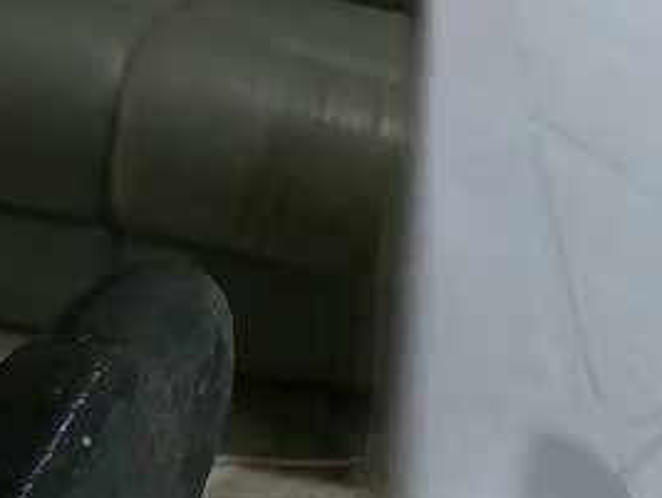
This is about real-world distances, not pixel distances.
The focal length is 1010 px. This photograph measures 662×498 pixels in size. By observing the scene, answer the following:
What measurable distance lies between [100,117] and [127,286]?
2.968 ft

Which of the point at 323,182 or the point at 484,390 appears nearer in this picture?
the point at 484,390

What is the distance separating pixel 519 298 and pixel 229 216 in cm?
81.4

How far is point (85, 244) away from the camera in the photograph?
107.6 centimetres

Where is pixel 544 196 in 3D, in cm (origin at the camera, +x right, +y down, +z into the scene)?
(5.3, -1.3, 24.6)

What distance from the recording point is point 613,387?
177mm

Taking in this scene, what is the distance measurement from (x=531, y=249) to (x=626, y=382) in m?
0.047

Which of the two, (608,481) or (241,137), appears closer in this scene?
(608,481)

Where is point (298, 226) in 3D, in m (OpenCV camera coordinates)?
(-0.028, -0.023, 1.004)

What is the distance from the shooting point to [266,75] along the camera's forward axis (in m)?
1.003

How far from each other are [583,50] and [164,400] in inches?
12.51

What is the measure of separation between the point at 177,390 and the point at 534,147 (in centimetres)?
20.1

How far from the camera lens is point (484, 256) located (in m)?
0.209

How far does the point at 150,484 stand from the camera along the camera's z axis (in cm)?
8.3

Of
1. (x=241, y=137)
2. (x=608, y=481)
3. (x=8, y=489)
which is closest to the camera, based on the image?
(x=8, y=489)

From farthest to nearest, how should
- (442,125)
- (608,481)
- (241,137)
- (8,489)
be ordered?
(241,137) → (442,125) → (608,481) → (8,489)

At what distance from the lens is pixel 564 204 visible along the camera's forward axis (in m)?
0.245

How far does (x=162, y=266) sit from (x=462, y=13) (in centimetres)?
28.6

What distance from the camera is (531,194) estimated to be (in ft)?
0.799

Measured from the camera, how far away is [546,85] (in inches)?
12.67

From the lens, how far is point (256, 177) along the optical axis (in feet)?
3.214

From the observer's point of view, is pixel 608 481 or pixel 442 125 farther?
pixel 442 125

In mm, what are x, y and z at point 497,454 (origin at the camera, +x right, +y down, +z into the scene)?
(26, 31, 152)
